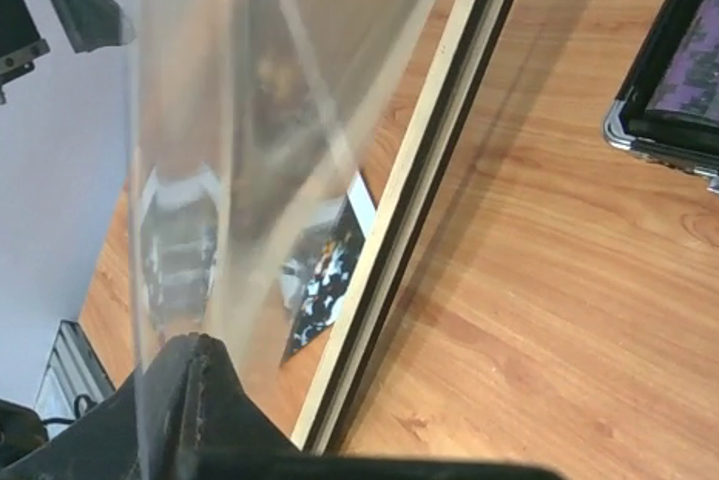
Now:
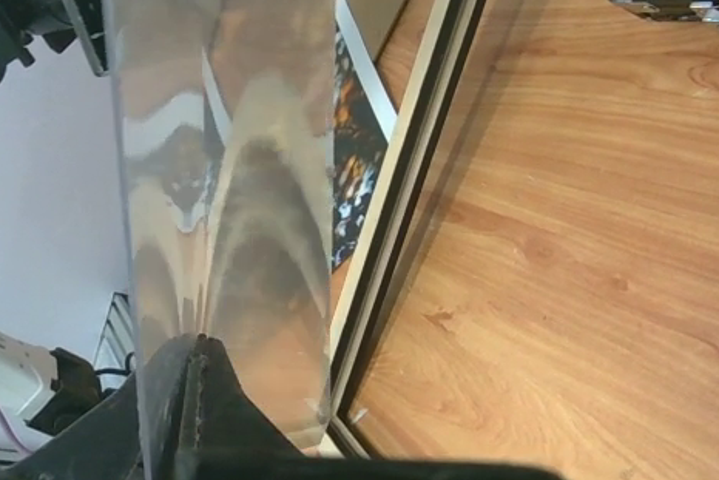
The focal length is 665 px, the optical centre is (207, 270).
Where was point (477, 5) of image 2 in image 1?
[462, 110]
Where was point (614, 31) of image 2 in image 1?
[602, 157]
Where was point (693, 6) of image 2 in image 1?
[697, 171]
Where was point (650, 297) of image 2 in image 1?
[636, 450]
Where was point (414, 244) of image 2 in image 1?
[387, 340]
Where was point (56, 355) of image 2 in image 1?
out of view
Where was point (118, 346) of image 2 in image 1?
[68, 387]
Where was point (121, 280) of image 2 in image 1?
[70, 309]
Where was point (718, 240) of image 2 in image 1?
[709, 405]
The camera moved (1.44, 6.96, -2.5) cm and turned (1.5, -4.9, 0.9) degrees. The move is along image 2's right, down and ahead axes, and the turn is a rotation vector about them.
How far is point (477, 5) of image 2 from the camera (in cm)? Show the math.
Same point in image 1: (462, 110)
Lens distortion: small
With the camera's turn undone = (462, 110) rotated by (-1.5, 4.9, -0.9) degrees = (525, 118)
Shift in y = 118 - 5 = 113 px
Pixels from centre = 118 - 270 = -152 px
Depth = (focal length × move down - pixels from centre × move ahead) / shift = (665 × 6.96 - (-152) × (-2.5)) / 113 = (4628.4 - 380) / 113 = 4248.4 / 113 = 37.6 cm
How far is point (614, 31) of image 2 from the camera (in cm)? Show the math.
Same point in image 1: (602, 157)
Lens distortion: small
With the camera's turn undone = (602, 157) rotated by (-1.5, 4.9, -0.9) degrees = (679, 162)
Shift in y = 162 - 31 = 131 px
Pixels from centre = 162 - 270 = -108 px
Depth = (focal length × move down - pixels from centre × move ahead) / shift = (665 × 6.96 - (-108) × (-2.5)) / 131 = (4628.4 - 270) / 131 = 4358.4 / 131 = 33.3 cm
